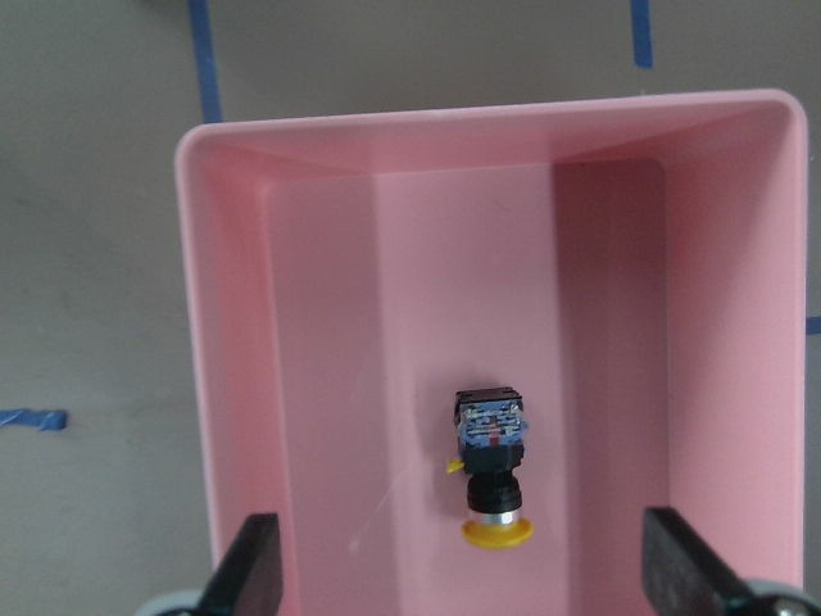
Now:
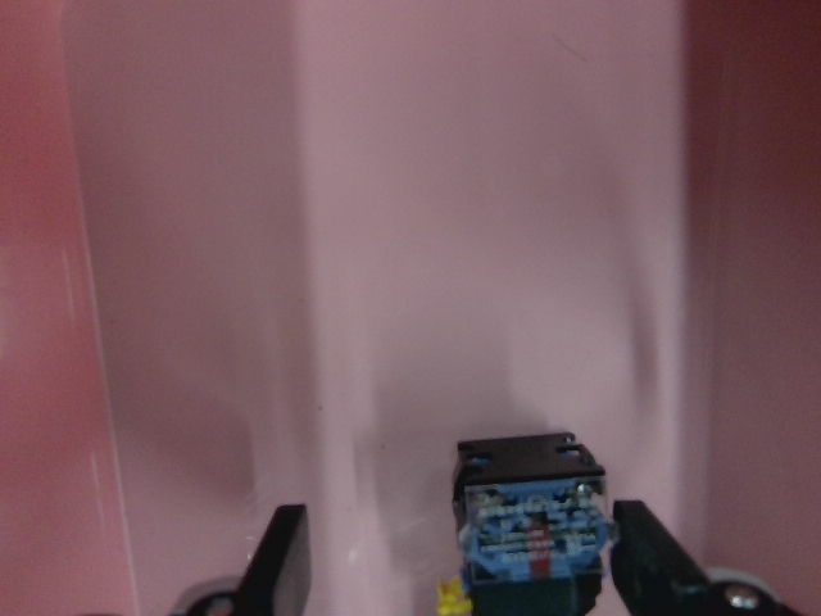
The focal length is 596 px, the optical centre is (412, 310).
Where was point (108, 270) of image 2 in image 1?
[285, 310]
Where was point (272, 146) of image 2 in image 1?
[366, 251]
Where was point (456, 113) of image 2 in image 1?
[451, 235]
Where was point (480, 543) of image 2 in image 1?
[467, 430]
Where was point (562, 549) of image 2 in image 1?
[504, 433]
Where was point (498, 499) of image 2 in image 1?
[475, 410]
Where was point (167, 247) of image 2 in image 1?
[314, 298]
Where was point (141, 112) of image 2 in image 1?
[304, 236]
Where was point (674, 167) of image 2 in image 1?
[553, 258]
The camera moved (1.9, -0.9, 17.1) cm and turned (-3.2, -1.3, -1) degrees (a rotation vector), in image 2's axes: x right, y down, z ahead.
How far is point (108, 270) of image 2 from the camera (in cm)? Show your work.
Match in image 1: (285, 310)
Lens distortion: small
With the camera's turn undone = (285, 310) rotated by (3.2, 1.3, 1) degrees = (299, 275)
Disparity in x = 299 − 108 = 191 px
Pixels from centre = 299 − 412 = -113 px
Depth = (focal length × move right − pixels from centre × move ahead) / disparity = (596 × 1.9 − (-113) × 17.1) / 191 = (1132.4 − (-1932.3)) / 191 = 3064.7 / 191 = 16.0 cm
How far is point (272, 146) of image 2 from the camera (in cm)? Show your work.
Match in image 1: (366, 251)
Lens distortion: small
With the camera's turn undone = (366, 251) rotated by (3.2, 1.3, 1) degrees = (381, 217)
Disparity in x = 381 − 272 = 109 px
Pixels from centre = 381 − 412 = -31 px
Depth = (focal length × move right − pixels from centre × move ahead) / disparity = (596 × 1.9 − (-31) × 17.1) / 109 = (1132.4 − (-530.1)) / 109 = 1662.5 / 109 = 15.3 cm
